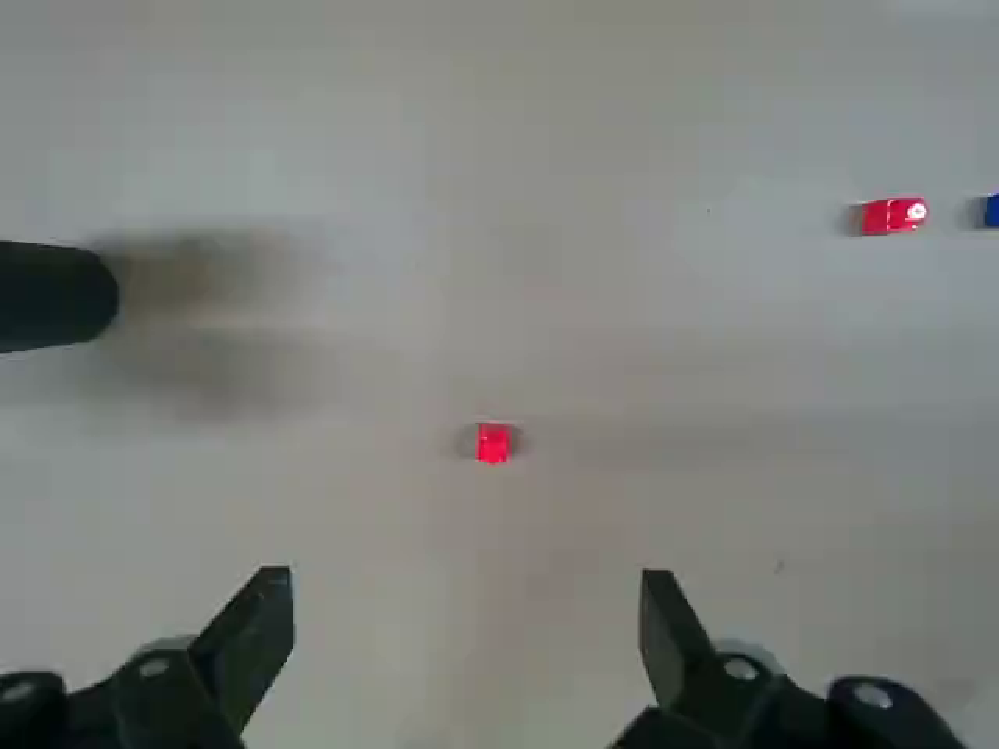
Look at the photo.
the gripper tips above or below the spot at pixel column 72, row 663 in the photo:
above
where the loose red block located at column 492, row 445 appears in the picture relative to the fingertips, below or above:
above
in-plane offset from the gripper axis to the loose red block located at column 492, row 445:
0.009 metres to the left, 0.066 metres down
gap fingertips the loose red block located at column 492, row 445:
0.438 metres
